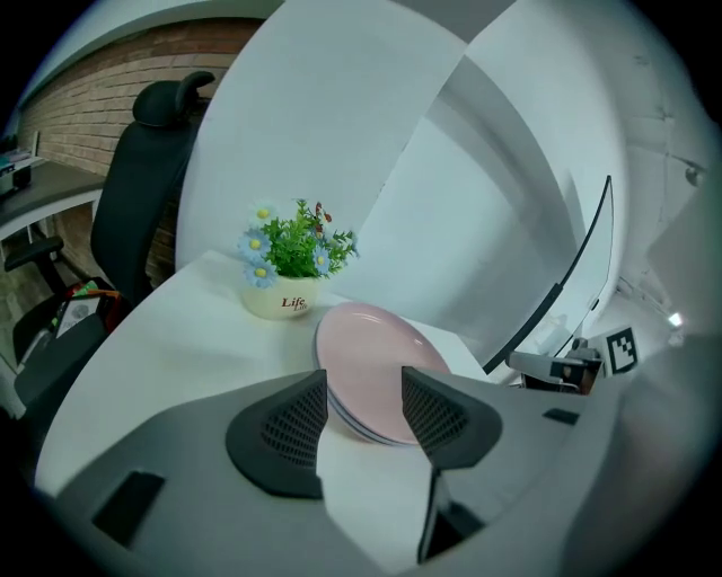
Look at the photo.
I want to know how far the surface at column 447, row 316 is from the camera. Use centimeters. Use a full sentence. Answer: Seen from the camera, the surface at column 447, row 316 lies at a depth of 79.2 centimeters.
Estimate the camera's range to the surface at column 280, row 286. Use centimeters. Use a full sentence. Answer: The surface at column 280, row 286 appears at a camera distance of 22.1 centimeters.
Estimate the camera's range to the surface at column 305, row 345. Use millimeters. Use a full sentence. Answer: From where the picture was taken, the surface at column 305, row 345 is about 241 millimeters away.
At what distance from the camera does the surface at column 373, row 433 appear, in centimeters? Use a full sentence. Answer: The distance between the lens and the surface at column 373, row 433 is 13.8 centimeters.
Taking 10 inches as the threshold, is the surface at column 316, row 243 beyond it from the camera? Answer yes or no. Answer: no
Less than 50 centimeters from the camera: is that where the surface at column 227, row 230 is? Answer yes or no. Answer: yes
